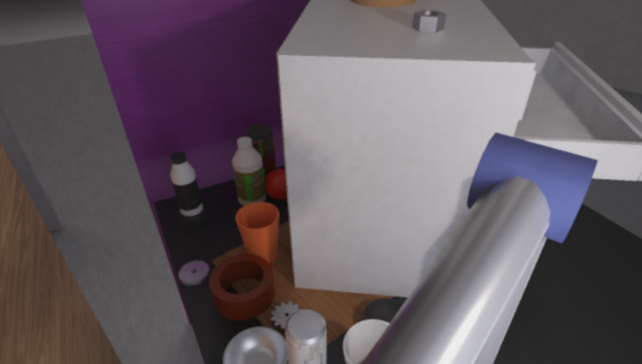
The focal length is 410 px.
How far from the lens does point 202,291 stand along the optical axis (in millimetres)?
740

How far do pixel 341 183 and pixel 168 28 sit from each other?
573mm

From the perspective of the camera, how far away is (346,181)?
591mm

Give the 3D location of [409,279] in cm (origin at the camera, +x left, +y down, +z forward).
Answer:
(-15.1, 16.6, 69.3)

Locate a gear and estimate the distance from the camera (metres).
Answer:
(192, 277), 0.756 metres

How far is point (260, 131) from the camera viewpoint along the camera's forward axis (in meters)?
0.939

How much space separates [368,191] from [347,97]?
0.150 meters

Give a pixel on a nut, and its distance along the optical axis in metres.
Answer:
(428, 21), 0.561 metres

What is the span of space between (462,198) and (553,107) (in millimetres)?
313

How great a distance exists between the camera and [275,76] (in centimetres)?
106.9

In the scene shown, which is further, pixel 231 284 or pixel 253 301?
pixel 231 284

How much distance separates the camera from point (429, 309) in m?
0.221

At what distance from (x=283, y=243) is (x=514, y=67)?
53.9 centimetres

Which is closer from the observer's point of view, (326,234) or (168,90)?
(326,234)

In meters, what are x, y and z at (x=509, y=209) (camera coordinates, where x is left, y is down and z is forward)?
(-0.121, 0.018, 0.261)

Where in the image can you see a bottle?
(248,173)

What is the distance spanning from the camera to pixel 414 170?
1.858 ft

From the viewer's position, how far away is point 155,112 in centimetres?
97.0

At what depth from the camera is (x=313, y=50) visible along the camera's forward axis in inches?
20.11

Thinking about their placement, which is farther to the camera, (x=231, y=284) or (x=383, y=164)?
(x=231, y=284)
